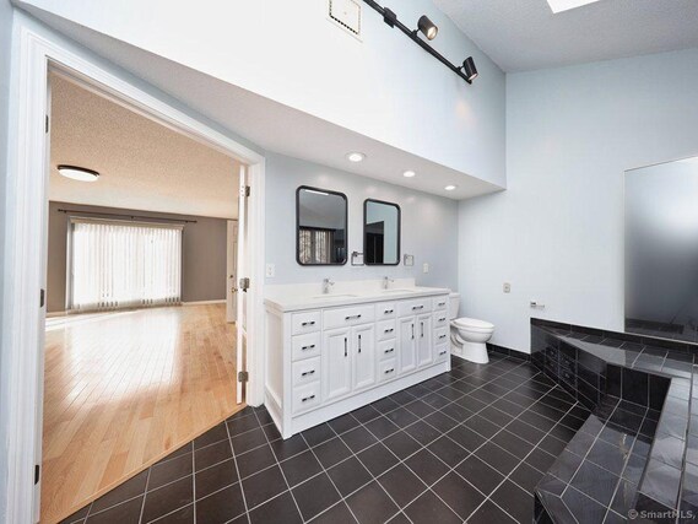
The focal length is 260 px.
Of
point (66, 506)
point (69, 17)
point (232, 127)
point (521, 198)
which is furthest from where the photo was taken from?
point (521, 198)

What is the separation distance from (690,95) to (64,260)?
9.14 m

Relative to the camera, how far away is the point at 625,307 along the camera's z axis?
2.13m

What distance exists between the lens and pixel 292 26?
1489 mm

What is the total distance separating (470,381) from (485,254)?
161 cm

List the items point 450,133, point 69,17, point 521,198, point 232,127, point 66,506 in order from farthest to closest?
point 521,198
point 450,133
point 232,127
point 66,506
point 69,17

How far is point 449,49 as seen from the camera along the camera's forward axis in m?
2.31

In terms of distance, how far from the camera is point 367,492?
130 centimetres

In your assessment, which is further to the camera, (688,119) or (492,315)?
(492,315)

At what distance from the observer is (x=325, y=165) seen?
2431 mm

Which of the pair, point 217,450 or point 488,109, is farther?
point 488,109

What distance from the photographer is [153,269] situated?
611cm

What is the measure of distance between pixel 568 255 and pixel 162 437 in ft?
12.4

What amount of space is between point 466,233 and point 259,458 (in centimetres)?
326

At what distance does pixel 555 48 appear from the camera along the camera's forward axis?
234 cm

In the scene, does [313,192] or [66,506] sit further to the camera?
[313,192]

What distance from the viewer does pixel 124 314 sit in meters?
5.45

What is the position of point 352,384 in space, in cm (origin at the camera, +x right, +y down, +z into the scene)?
(4, 95, 199)

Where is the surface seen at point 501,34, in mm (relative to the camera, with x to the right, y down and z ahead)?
(1467, -2171, 2359)

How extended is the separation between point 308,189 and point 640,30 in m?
2.98

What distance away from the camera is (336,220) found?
2.51 meters

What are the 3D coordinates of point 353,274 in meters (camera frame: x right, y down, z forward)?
(0.07, 0.13, 2.63)

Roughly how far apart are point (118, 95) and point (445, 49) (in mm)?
2493
